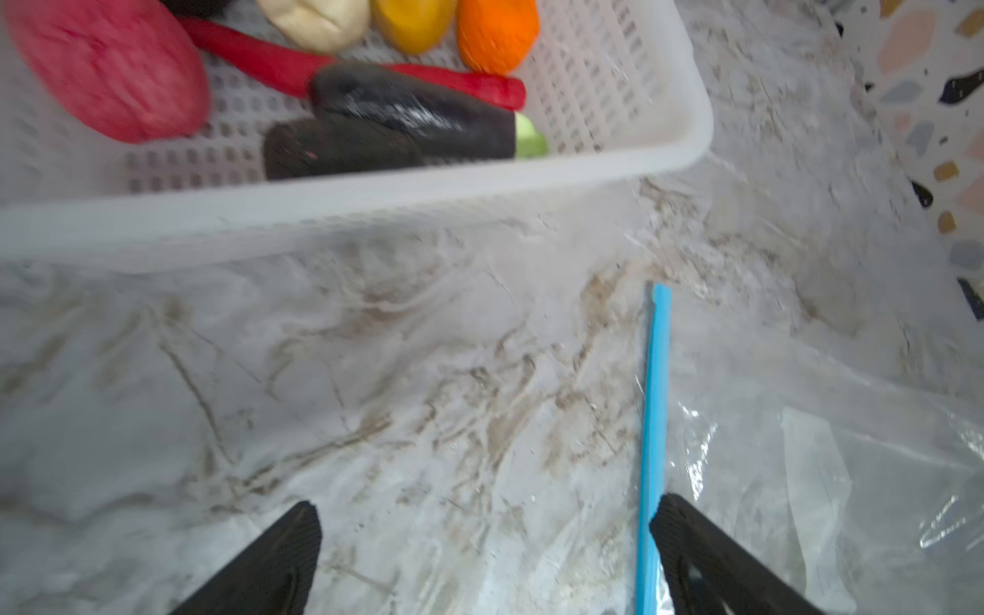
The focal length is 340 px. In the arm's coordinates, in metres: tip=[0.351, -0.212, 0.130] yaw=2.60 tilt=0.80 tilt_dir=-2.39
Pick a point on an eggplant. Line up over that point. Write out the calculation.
Eggplant: pixel (329, 144)
Spot straight below the gripper: (427, 477)
Error right in the picture ≈ -0.064 m
Error up in the picture ≈ 0.151 m
Picture right, in the arm's axes = (cos(yaw), sin(yaw)) = (cos(2.60), sin(2.60)) = (-0.857, 0.516)
Picture up, in the arm's axes = (-sin(yaw), cos(yaw)) = (-0.516, -0.857)
Move = error right × picture right + error up × picture up = -0.064 × (-0.857, 0.516) + 0.151 × (-0.516, -0.857) = (-0.023, -0.162) m
New position = tip + move = (0.351, -0.212) + (-0.023, -0.162) = (0.328, -0.374) m
Distance to move = √((-0.023)² + (-0.162)²) = 0.164 m
Lined up already (within 0.02 m)? 0.164 ≥ 0.02, so no
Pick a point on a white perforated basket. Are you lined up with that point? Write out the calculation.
White perforated basket: pixel (87, 214)
Spot straight below the gripper: (427, 477)
Error right in the picture ≈ -0.113 m
Error up in the picture ≈ 0.078 m
Picture right, in the arm's axes = (cos(yaw), sin(yaw)) = (cos(2.60), sin(2.60)) = (-0.857, 0.516)
Picture up, in the arm's axes = (-sin(yaw), cos(yaw)) = (-0.516, -0.857)
Move = error right × picture right + error up × picture up = -0.113 × (-0.857, 0.516) + 0.078 × (-0.516, -0.857) = (0.057, -0.125) m
New position = tip + move = (0.351, -0.212) + (0.057, -0.125) = (0.408, -0.337) m
Distance to move = √(0.057² + (-0.125)²) = 0.137 m
Lined up (within 0.02 m)? 0.137 ≥ 0.02, so no
